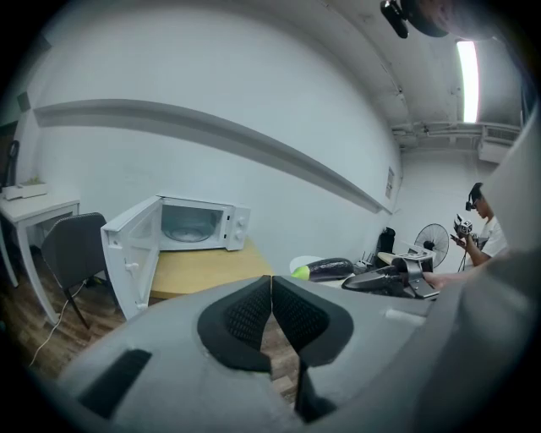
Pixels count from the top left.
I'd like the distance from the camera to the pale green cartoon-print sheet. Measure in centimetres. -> Pale green cartoon-print sheet not found.
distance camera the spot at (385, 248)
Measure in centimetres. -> 217.9
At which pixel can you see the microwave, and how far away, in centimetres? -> (190, 224), 74.3 centimeters
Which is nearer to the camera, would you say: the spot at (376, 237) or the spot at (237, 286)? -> spot at (237, 286)
